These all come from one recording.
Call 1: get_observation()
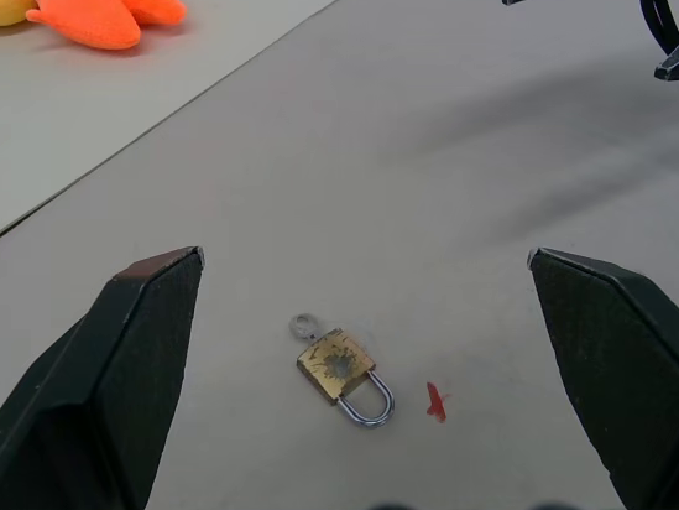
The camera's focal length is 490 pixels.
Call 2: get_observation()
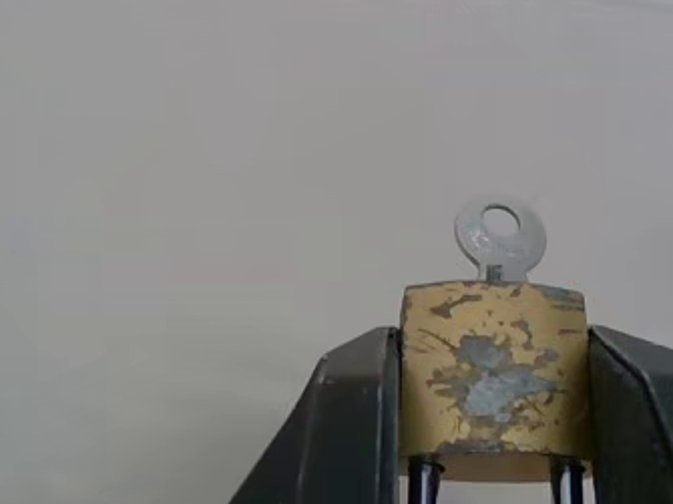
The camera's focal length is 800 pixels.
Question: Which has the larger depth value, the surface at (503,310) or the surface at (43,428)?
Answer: The surface at (43,428)

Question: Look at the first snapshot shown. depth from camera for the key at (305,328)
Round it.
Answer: Approximately 21 centimeters

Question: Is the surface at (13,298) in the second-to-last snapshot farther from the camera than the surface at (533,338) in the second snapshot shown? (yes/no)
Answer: Yes

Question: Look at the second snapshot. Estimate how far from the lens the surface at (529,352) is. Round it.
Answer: Approximately 9 centimeters

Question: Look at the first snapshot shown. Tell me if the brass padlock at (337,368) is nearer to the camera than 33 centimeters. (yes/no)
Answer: Yes

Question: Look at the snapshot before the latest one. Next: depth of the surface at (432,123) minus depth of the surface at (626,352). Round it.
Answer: Approximately 23 centimeters

